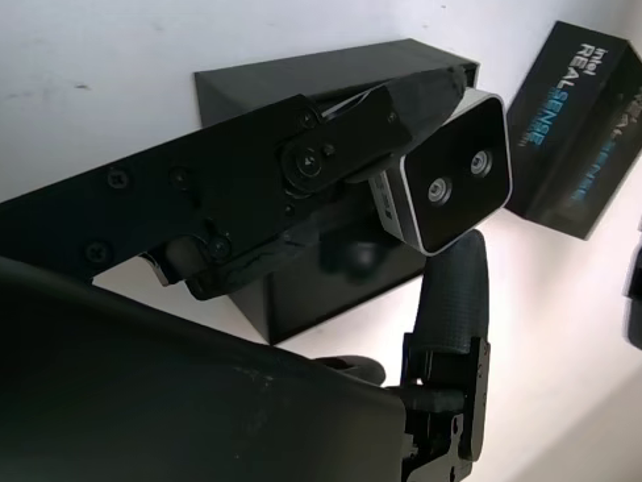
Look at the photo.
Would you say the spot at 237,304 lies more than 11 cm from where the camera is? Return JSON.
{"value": true}
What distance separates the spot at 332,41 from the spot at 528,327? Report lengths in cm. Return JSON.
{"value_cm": 33.4}
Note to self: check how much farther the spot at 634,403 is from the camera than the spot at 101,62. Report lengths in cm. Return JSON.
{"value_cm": 70.9}
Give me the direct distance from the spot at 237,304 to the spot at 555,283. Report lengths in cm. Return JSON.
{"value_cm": 31.1}
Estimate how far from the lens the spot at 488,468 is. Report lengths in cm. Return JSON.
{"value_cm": 59.3}
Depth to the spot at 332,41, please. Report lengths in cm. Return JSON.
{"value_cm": 18.5}
